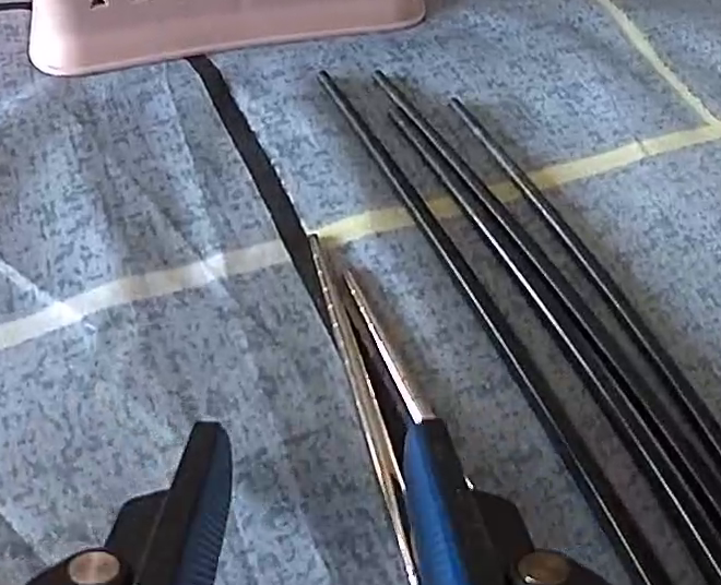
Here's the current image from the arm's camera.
**Question:** Pixel (x=276, y=506) vs pixel (x=512, y=511): how much deeper into the scene is the first? Use a full sentence.
**Answer:** The additional distance from the camera to pixel (x=276, y=506), beyond pixel (x=512, y=511), is 3 centimetres.

**Question:** Not the pixel distance, the real one: how far is pixel (x=276, y=506) from pixel (x=361, y=34)? Tell me briefly.
**Answer:** Straight-line distance, pixel (x=276, y=506) to pixel (x=361, y=34): 17 centimetres.

**Question:** Are the camera and pixel (x=575, y=505) less than 5.6 centimetres apart?
**Answer:** no

**Question:** From the camera, how far is pixel (x=361, y=34)? Use a full sentence.
**Answer:** The distance from the camera to pixel (x=361, y=34) is 23 centimetres.

